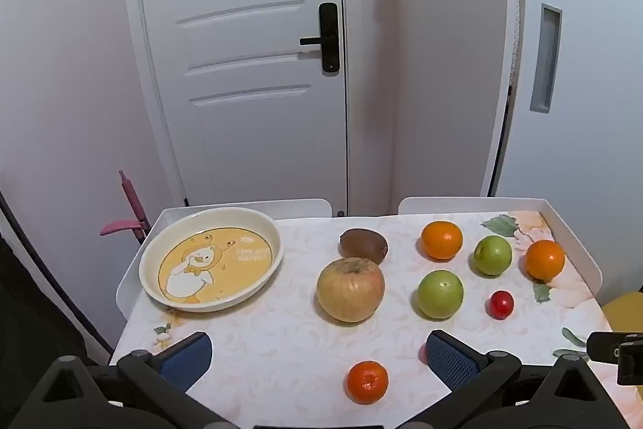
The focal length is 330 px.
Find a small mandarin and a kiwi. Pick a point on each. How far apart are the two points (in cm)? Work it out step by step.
Small mandarin: at (367, 380), depth ≈ 28.6 cm
Kiwi: at (362, 245), depth ≈ 42.8 cm
Difference across the image ≈ 12.8 cm
Depth difference = 42.8 - 28.6 = 14.2 cm
Straight-line distance = √(difference across the image² + depth difference²) = √(12.8² + 14.2²) = 19.1 cm
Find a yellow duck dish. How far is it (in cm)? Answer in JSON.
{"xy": [261, 258], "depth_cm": 45.3}
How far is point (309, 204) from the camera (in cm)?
50.4
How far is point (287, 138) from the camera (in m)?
1.312
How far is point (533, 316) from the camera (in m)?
0.353
